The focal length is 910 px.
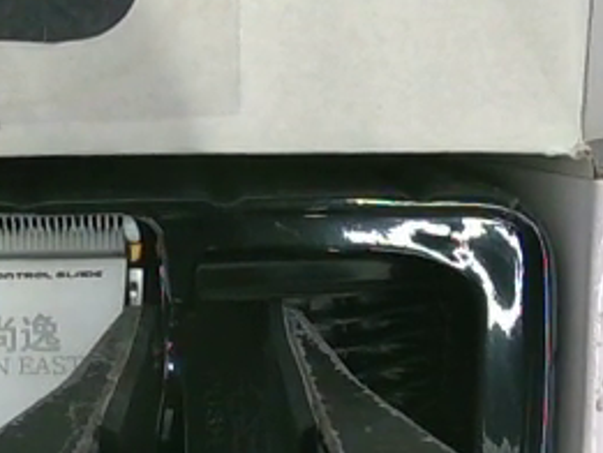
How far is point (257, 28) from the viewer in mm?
135

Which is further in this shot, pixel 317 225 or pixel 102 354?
pixel 317 225

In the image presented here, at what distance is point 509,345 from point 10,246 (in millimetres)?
88

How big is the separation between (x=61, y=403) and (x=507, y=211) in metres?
0.085

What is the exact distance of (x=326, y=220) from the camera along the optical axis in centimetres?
15.5

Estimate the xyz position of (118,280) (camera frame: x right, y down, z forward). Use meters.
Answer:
(-0.033, 0.010, 0.159)

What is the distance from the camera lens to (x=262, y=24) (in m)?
0.135

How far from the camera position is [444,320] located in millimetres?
166

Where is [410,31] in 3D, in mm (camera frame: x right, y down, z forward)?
(16, -30, 139)

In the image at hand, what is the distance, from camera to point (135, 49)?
0.132 meters

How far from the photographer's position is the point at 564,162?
0.156m

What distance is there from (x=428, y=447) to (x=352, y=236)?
6.7 cm

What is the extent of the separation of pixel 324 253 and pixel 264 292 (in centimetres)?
1.3

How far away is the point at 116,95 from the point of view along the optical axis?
13.3cm

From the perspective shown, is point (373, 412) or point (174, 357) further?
point (174, 357)

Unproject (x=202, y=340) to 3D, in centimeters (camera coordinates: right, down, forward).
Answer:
(-1.8, 2.0, 16.2)

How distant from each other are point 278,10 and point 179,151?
0.085 ft

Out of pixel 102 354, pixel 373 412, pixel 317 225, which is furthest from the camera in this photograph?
pixel 317 225

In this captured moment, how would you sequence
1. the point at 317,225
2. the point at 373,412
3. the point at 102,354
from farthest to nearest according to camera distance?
the point at 317,225
the point at 102,354
the point at 373,412

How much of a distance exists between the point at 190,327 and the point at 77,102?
0.048 metres

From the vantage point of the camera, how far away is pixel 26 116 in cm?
13.1

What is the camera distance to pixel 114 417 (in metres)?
0.099

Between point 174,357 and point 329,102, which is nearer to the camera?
point 329,102
